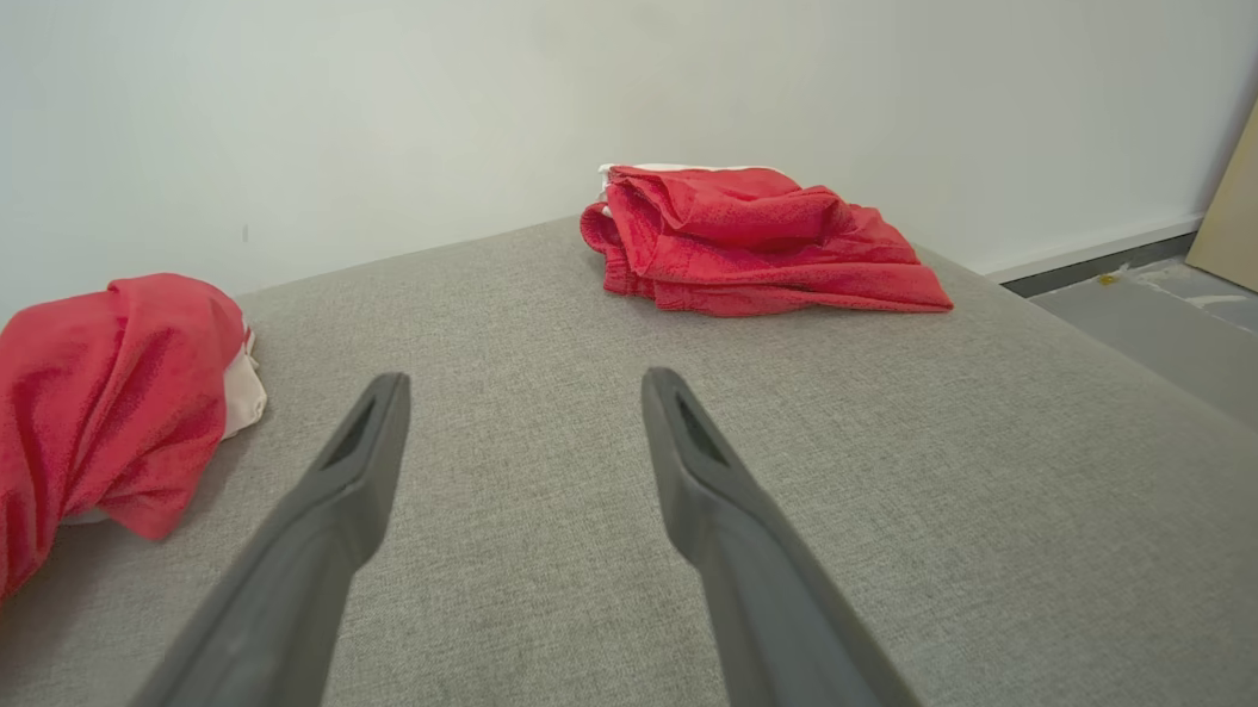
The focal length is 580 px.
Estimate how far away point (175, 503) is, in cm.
22.1
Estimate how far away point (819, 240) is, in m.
0.30
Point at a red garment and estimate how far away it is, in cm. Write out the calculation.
Pixel: (729, 242)
Endpoints: (584, 239), (908, 244)
Apparent span = √((908 − 584)² + (244 − 239)²) = 324 px
Real span ≈ 17.6 cm
Distance from the camera = focal length × real span ÷ apparent span = 580 × 17.6 ÷ 324 = 31.5 cm
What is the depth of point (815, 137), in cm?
63.2
